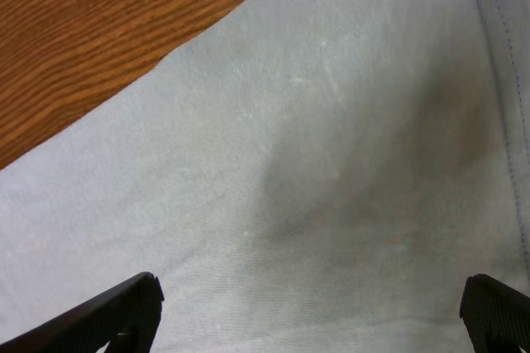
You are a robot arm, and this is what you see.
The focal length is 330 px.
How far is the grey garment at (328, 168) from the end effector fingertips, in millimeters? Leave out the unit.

64

